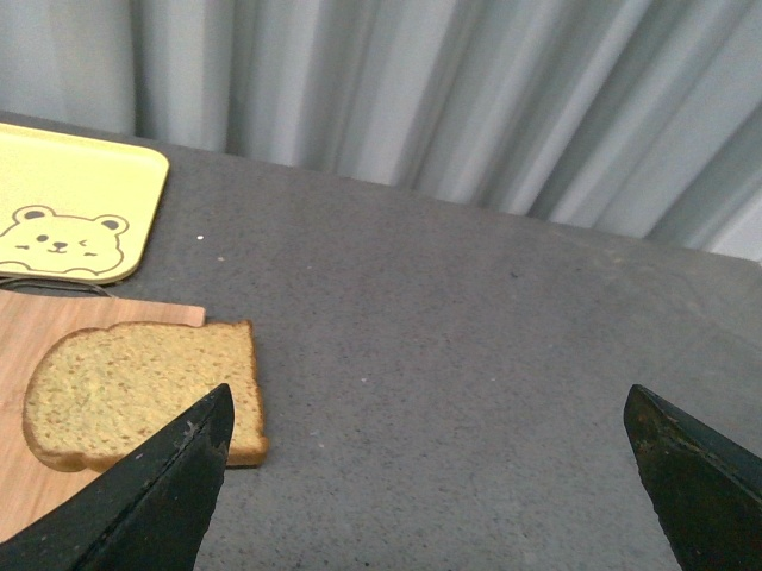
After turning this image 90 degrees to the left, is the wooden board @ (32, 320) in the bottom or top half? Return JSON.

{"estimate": "bottom"}

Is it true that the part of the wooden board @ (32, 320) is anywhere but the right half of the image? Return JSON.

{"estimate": "yes"}

